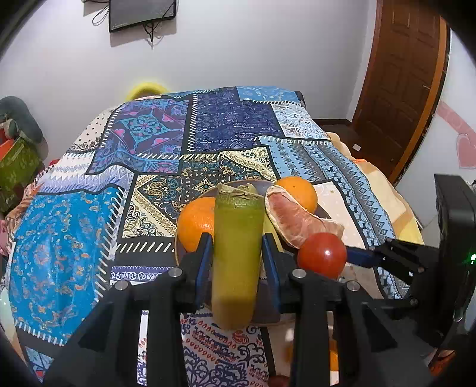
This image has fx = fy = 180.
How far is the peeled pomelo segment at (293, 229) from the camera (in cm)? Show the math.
Physical size ≈ 4.1 cm
Edge pixels: (286, 242), (306, 210)
Size in the image = √((306 − 286)² + (242 − 210)²) = 38 px
Depth = focal length × physical size / size in the image = 180 × 4.1 / 38 = 19.4 cm
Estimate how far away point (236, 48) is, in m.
0.947
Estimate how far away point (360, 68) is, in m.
1.324
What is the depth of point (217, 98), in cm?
45.4
